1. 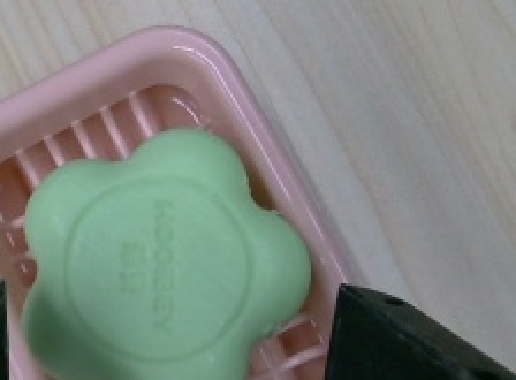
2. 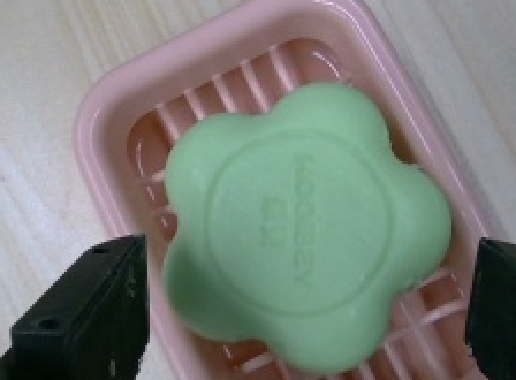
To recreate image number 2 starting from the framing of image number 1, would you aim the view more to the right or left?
left

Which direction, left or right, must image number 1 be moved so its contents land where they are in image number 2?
right

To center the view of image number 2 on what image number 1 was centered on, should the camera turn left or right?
right

